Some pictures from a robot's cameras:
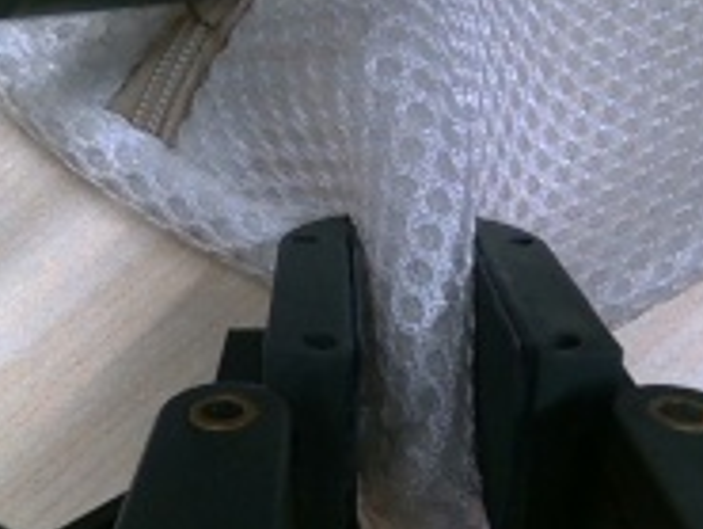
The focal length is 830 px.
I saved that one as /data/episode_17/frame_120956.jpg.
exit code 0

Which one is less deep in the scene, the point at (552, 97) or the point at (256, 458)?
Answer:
The point at (256, 458).
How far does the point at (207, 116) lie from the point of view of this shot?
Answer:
It's about 10.3 cm away.
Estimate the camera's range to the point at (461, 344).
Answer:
8.0 cm or so.
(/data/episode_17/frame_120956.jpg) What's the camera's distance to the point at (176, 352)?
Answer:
Close to 11.1 cm.
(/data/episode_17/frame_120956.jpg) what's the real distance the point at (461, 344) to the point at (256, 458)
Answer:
Around 3.2 cm.
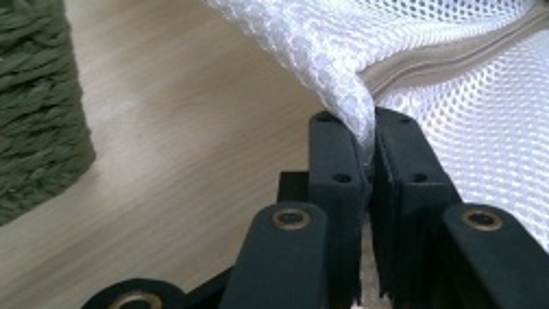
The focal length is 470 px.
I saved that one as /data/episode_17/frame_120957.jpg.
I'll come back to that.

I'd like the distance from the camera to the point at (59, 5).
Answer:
The point at (59, 5) sits about 8.2 cm away.
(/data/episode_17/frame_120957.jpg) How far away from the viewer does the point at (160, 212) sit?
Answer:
About 15.3 cm from the camera.
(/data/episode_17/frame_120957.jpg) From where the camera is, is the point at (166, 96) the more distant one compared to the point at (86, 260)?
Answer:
yes
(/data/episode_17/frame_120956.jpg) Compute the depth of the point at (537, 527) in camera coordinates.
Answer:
Looks like 6.7 cm.
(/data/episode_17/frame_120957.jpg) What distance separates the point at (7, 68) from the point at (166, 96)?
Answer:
roughly 7.9 cm
